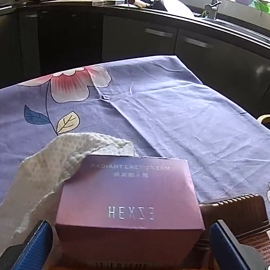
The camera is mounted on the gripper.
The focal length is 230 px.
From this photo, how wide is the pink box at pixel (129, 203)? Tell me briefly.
Around 3.0 inches across.

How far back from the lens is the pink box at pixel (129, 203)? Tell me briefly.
The pink box at pixel (129, 203) sits about 4.7 inches away.

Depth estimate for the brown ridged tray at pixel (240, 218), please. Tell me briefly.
It's 5.3 inches away.

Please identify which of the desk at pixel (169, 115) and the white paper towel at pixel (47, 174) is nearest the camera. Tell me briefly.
The white paper towel sits closer.

